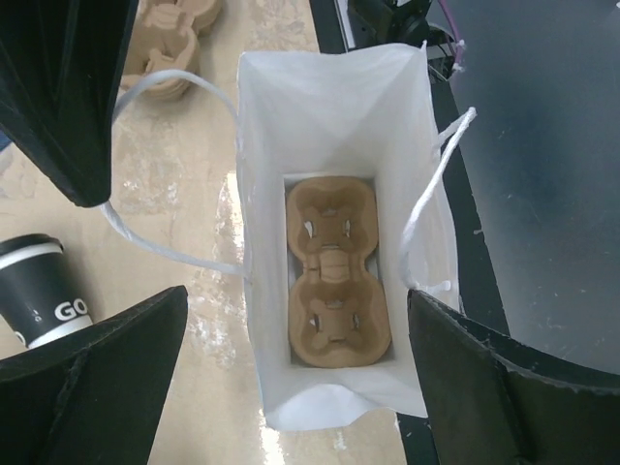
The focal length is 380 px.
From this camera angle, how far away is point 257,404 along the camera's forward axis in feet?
1.434

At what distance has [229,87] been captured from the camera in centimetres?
52.3

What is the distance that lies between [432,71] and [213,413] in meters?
0.519

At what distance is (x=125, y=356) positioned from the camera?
0.099m

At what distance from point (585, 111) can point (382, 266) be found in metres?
0.362

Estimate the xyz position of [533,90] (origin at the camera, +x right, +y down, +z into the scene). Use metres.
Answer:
(0.297, -0.198, 0.511)

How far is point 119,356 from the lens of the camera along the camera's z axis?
0.314ft

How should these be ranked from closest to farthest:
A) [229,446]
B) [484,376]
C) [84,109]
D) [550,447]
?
1. [550,447]
2. [484,376]
3. [84,109]
4. [229,446]

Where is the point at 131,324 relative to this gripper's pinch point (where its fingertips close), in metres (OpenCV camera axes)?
(-0.042, 0.000, -0.046)

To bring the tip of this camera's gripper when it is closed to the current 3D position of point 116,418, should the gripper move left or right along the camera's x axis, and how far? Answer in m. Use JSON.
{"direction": "left", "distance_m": 0.042}

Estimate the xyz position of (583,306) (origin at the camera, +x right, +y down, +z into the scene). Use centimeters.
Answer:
(32.3, 8.6, 45.1)

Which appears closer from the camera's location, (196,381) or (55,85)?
(55,85)

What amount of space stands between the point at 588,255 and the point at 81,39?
545 millimetres

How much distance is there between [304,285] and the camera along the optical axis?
16.60 inches

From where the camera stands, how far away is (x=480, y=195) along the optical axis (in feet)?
1.576

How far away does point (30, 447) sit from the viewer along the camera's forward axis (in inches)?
2.60

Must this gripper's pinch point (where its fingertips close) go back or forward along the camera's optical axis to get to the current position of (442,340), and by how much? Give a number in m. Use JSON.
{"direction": "back", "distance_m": 0.040}

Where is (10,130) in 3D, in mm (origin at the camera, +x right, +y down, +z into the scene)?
(-80, -27, 97)

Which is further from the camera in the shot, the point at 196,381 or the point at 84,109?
the point at 196,381

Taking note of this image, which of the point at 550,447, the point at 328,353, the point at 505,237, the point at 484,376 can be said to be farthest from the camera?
the point at 505,237

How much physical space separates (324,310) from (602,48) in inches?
21.05

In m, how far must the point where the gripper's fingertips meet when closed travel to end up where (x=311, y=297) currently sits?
0.274

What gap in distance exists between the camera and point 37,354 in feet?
0.269

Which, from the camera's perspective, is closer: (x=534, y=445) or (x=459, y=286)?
(x=534, y=445)

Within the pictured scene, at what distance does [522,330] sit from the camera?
446mm

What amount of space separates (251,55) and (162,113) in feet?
1.089

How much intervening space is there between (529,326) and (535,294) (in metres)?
0.039
